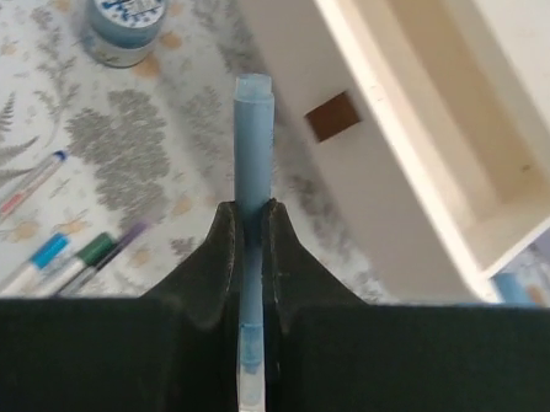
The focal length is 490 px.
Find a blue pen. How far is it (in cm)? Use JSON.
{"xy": [252, 89], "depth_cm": 12.0}
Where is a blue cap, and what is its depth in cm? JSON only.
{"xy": [44, 255], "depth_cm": 37.4}
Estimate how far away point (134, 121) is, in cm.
44.3
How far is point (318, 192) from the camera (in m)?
0.503
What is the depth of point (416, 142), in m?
0.358
